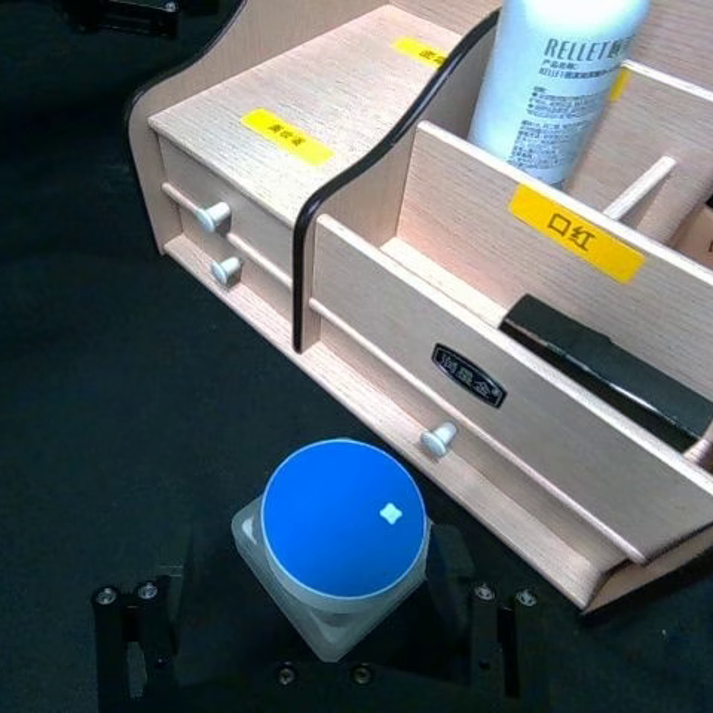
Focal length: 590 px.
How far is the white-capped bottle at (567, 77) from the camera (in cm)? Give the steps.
Actual size ~ 4.3 cm
Edges: (494, 45), (608, 96)
Size in the image = sqrt((608 - 494)**2 + (96 - 45)**2) = 125 px
Depth = focal length * actual size / size in the image = 590 * 4.3 / 125 = 20.3 cm
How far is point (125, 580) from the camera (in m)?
0.23
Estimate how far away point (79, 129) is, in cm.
41.3
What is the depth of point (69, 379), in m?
0.29
